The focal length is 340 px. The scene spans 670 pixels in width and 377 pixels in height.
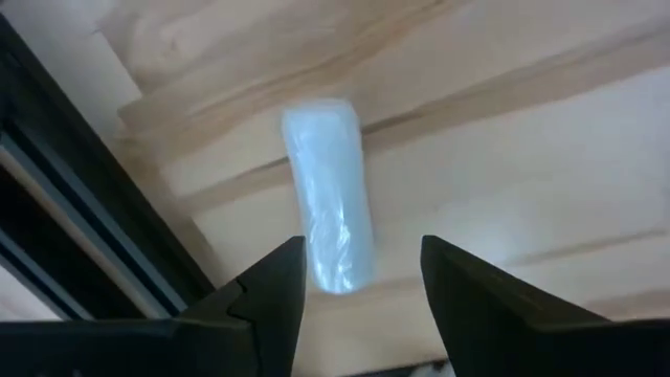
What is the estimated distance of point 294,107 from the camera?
4.88 inches

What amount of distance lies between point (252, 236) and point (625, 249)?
6.56 inches

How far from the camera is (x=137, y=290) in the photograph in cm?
15.9

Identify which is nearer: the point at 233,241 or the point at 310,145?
the point at 310,145

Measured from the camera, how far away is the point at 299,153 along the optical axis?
109 millimetres

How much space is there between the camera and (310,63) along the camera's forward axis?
116 millimetres

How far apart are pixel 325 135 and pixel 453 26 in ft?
0.180

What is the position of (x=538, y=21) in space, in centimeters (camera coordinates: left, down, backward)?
(-6.4, -5.4, -10.6)

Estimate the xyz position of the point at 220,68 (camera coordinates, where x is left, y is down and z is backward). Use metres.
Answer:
(0.041, -0.043, -0.119)

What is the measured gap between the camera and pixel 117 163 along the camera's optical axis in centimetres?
13.9

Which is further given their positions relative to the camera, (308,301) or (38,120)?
(308,301)

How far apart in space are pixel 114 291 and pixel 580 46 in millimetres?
228

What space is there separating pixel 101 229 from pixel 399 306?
142 millimetres

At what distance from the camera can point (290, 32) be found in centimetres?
11.2

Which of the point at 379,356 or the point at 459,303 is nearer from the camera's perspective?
the point at 459,303

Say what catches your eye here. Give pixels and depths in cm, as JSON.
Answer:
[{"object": "white tube", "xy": [329, 222], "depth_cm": 11.9}]

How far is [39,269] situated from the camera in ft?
0.501

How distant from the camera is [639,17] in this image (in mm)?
104
